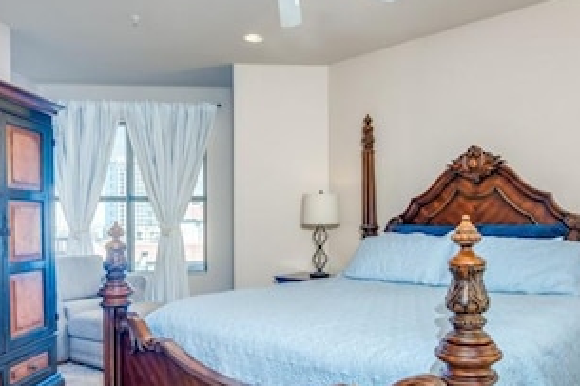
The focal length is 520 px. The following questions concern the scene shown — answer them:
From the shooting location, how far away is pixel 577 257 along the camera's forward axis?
2765 mm

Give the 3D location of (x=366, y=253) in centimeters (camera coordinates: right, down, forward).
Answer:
(56, 44, 362)

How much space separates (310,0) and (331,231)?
6.97 ft

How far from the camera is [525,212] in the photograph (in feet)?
11.0

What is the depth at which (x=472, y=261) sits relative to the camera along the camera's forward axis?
4.32 ft

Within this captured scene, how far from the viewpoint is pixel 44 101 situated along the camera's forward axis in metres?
3.77

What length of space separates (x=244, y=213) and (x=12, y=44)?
232 centimetres

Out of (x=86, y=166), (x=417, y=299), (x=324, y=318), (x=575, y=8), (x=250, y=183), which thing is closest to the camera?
(x=324, y=318)

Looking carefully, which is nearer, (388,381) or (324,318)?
(388,381)

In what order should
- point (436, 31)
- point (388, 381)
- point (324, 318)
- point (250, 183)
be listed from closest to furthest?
1. point (388, 381)
2. point (324, 318)
3. point (436, 31)
4. point (250, 183)

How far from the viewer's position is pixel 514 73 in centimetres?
359

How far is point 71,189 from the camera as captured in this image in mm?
5882

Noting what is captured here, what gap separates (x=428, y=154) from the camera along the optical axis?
4107mm

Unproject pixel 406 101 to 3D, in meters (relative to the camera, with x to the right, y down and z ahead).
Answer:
(0.99, -0.75, 4.29)

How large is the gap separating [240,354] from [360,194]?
2734 millimetres

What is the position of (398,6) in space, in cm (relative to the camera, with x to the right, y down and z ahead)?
(76, -126, 357)

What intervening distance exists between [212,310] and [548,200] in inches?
89.9

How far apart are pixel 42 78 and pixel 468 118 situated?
438 centimetres

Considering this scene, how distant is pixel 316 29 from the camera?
404 centimetres

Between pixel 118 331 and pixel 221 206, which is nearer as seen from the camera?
pixel 118 331

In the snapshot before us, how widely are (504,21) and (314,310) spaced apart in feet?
8.53

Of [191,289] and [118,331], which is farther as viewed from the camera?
[191,289]

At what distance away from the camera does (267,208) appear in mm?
4904
